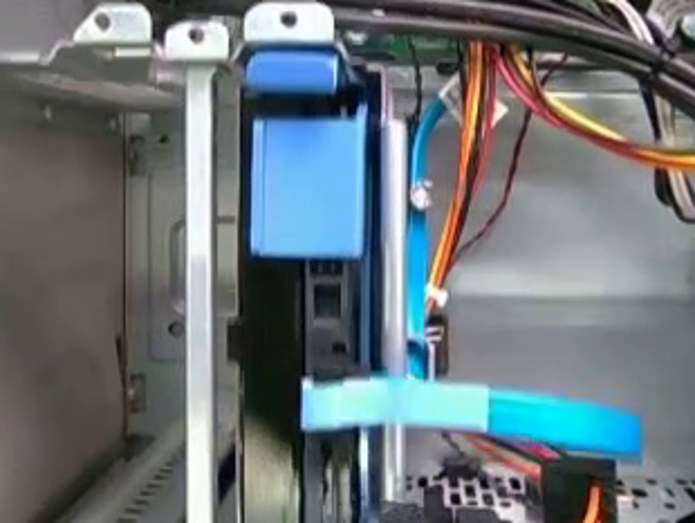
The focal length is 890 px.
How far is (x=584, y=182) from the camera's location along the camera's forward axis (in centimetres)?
32.1

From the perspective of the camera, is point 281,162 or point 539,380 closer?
point 281,162

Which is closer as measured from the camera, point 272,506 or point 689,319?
point 272,506

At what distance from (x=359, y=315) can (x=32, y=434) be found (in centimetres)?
10.7

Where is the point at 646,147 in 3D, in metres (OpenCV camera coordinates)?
(0.078, -0.030, 0.226)

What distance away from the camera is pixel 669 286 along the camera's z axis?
321 mm

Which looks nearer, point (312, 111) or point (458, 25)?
point (312, 111)

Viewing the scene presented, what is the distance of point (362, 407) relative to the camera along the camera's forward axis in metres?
0.16

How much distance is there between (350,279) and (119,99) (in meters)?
0.13

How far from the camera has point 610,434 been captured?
173 millimetres

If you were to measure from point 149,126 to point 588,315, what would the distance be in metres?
0.17

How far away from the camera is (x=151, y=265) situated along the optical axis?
330 mm

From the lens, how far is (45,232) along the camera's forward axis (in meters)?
0.25

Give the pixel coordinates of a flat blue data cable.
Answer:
(476, 416)

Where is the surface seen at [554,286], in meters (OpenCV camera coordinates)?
(0.076, 0.009, 0.323)

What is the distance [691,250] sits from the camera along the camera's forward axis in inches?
12.57

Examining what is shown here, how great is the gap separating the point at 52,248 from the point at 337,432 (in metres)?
0.12

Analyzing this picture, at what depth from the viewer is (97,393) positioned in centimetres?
29.3
